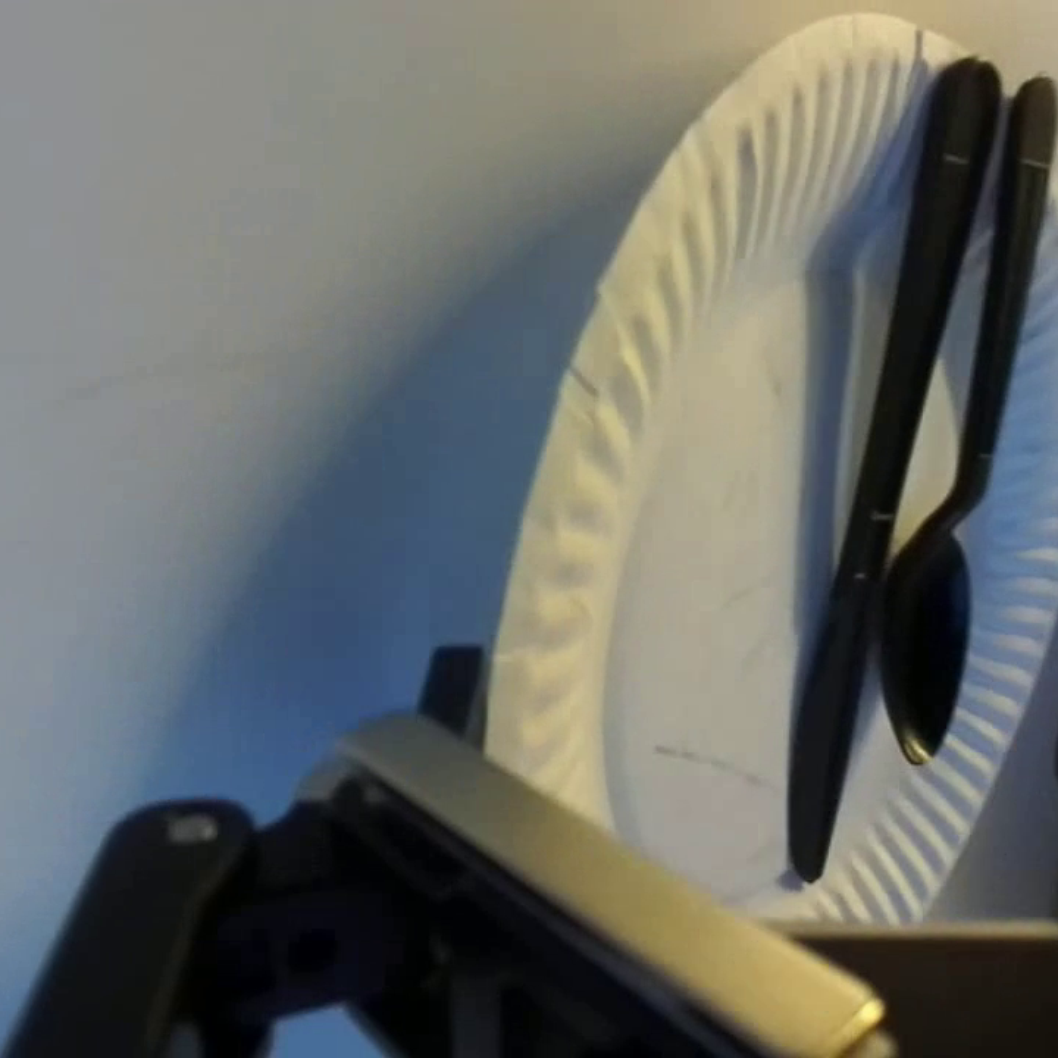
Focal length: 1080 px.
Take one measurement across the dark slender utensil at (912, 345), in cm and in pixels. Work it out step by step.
Actual size: about 17.7 cm
Edges: (798, 873), (974, 60)
Size in the image = sqrt((974 - 798)^2 + (873 - 60)^2) = 832 px
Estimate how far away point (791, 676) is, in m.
0.237
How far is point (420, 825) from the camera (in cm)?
10.5
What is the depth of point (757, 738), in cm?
23.2
